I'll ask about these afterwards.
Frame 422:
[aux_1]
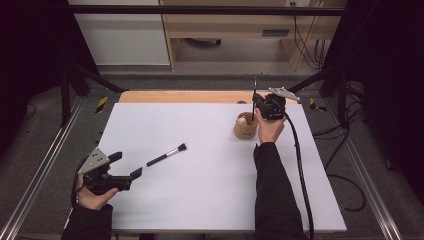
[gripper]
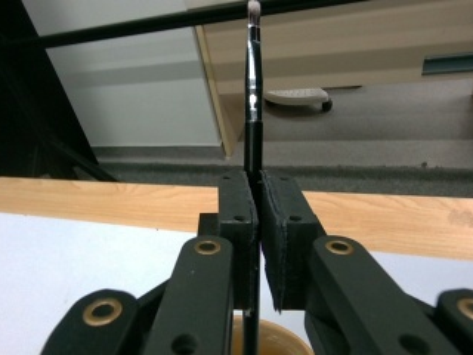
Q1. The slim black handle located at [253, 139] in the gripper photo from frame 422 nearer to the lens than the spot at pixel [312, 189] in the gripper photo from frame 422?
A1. yes

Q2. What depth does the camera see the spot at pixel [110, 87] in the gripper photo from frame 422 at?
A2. The camera is 148.1 cm from the spot at pixel [110, 87] in the gripper photo from frame 422.

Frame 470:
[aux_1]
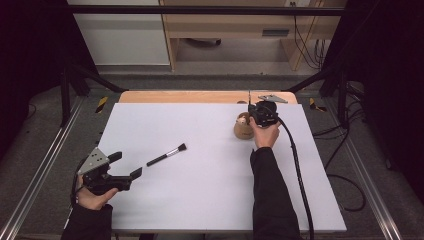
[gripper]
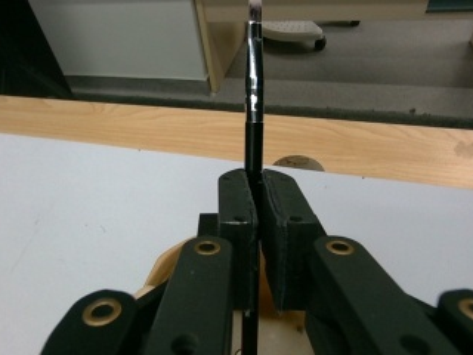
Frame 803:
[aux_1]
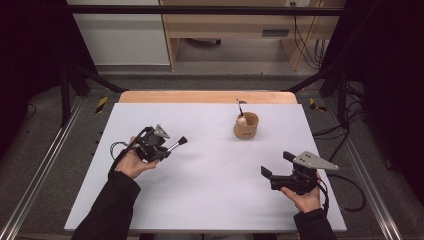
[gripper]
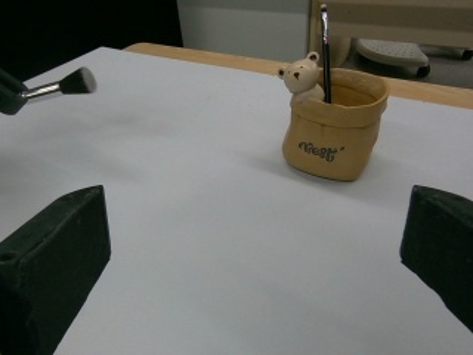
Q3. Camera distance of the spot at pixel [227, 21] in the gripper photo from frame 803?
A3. It's 161.6 cm away.

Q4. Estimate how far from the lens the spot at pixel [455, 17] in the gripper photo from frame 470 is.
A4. About 106.8 cm.

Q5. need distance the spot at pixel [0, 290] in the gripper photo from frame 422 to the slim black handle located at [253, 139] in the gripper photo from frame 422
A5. 33.5 cm

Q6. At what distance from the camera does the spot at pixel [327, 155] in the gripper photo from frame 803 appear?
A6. Its depth is about 27.5 cm.

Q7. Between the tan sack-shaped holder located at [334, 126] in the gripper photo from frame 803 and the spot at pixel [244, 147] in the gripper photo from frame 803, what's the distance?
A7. Close to 11.4 cm.

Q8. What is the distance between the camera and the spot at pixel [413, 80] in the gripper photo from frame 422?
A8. I'd say 118.2 cm.

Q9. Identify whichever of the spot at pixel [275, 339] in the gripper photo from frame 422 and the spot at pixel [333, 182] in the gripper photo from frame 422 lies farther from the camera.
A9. That's the spot at pixel [333, 182] in the gripper photo from frame 422.

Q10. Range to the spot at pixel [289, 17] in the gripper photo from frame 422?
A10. Estimated at 115.6 cm.

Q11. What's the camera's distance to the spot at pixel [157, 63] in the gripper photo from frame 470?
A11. 144.4 cm or so.

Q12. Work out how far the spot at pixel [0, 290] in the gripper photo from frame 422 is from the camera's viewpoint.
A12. It's about 30.9 cm away.

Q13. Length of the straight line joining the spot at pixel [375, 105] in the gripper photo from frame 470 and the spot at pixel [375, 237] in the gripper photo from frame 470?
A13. Roughly 126.0 cm in a straight line.

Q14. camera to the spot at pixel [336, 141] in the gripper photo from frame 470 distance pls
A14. Somewhere near 31.6 cm.

